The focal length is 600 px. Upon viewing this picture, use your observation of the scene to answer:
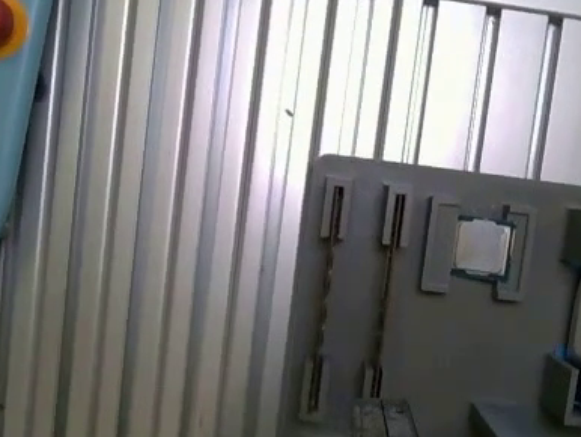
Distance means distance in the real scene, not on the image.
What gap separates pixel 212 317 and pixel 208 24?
17.9 cm

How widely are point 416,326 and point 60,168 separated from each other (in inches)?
9.43

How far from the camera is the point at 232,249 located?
37.5 centimetres

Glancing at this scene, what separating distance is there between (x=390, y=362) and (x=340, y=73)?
0.181m

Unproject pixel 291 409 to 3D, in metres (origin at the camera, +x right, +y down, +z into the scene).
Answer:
(0.001, 0.120, 0.370)

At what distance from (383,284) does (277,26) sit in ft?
0.556

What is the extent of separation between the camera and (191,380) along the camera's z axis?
379 millimetres

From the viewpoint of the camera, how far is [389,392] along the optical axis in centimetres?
36.3

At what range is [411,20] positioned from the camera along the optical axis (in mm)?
366

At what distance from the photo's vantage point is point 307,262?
36.8 centimetres

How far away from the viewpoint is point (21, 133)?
35.2 centimetres

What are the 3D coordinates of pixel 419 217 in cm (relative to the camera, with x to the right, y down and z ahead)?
(7.8, 0.0, 35.8)

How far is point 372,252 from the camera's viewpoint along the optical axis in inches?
14.25

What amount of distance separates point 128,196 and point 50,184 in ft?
0.163

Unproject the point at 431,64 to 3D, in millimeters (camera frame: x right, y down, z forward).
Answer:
(87, -95, 366)

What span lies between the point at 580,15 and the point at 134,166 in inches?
11.43

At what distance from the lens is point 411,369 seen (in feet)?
1.192

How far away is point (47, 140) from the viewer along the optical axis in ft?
1.240
